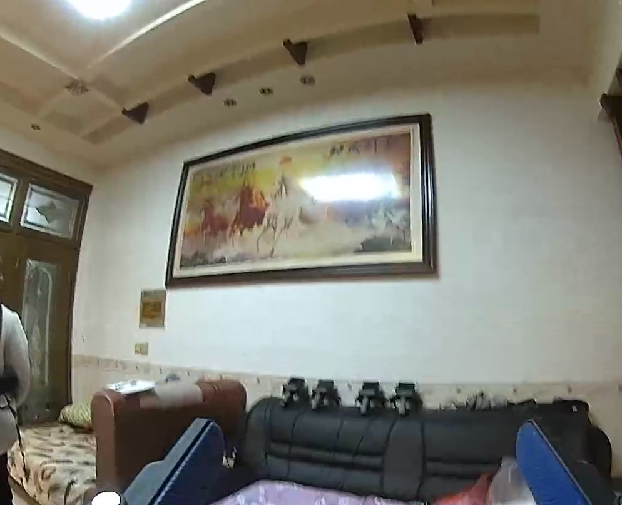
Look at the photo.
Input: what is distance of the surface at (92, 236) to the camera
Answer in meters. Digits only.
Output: 3.31
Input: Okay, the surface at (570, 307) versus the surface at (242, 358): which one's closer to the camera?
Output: surface at (570, 307)
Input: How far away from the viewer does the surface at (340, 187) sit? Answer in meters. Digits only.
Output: 2.30
